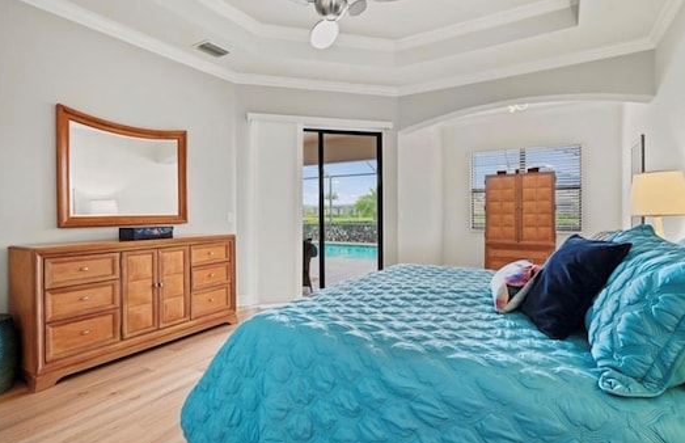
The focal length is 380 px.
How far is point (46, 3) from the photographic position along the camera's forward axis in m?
2.85

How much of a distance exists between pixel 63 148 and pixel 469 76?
13.3 feet

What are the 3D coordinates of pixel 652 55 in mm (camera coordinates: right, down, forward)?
(2838, -1515, 3385)

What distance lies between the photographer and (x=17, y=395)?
251 cm

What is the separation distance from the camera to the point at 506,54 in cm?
380

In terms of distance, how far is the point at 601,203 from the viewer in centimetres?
551

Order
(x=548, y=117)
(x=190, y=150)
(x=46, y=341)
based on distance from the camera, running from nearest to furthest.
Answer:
(x=46, y=341) → (x=190, y=150) → (x=548, y=117)

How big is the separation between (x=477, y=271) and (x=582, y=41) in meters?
2.54

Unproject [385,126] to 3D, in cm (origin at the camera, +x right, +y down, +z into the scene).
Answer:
(57, -124, 493)

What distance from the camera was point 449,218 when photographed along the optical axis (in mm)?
6606

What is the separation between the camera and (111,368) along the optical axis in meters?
2.92

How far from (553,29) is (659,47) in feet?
2.95

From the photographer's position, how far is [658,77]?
326 cm

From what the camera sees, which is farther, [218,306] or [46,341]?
[218,306]

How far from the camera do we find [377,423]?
1.22 metres

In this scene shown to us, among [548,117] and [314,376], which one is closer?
[314,376]

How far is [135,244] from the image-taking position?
3096 mm

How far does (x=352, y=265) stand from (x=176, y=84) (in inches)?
126

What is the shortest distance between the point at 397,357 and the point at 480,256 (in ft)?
17.9

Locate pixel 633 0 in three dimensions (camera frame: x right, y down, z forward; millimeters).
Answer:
(2183, -1657, 2767)

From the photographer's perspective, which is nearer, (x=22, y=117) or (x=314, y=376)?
(x=314, y=376)

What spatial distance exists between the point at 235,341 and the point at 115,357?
1880 mm

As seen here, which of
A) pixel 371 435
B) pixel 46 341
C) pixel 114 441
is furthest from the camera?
pixel 46 341
